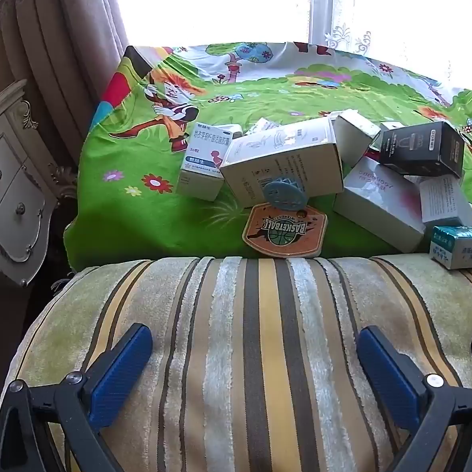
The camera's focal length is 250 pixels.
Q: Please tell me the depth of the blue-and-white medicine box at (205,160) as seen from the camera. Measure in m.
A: approximately 0.206 meters
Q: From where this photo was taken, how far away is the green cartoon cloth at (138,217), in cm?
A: approximately 21.2 centimeters
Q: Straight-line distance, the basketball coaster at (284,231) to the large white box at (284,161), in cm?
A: approximately 5.6 centimeters
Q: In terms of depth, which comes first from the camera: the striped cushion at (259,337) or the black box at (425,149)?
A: the striped cushion
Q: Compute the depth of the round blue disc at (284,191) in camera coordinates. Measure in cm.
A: approximately 18.4 centimeters
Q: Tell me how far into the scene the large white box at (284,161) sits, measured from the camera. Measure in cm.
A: approximately 18.3 centimeters
